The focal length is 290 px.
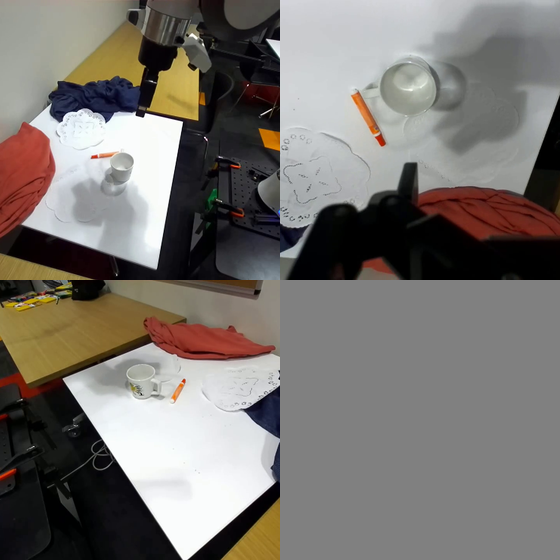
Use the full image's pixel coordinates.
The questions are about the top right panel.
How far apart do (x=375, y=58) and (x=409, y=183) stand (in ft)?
1.466

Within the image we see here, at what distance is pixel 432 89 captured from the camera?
490 millimetres

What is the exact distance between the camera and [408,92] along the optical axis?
1.800 ft

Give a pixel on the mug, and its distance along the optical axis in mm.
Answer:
[408,87], 552 mm

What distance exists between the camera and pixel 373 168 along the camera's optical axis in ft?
2.159

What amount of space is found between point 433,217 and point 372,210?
0.100ft

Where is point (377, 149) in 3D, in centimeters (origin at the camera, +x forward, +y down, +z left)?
(63.1, 2.0, 9.1)

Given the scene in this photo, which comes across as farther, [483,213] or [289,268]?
[289,268]

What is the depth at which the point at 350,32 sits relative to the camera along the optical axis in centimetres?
51.7

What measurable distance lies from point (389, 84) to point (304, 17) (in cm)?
18.2

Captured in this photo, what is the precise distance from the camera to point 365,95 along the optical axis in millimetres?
571

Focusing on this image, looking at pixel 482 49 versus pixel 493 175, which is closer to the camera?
pixel 482 49

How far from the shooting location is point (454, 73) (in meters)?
0.548

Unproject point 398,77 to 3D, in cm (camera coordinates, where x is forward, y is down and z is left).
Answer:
(54.2, -11.8, 4.1)

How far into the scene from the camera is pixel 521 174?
2.148 ft

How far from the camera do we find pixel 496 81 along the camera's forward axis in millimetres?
553

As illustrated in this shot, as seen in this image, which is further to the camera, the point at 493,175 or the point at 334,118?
the point at 493,175

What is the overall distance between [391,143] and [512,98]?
273mm
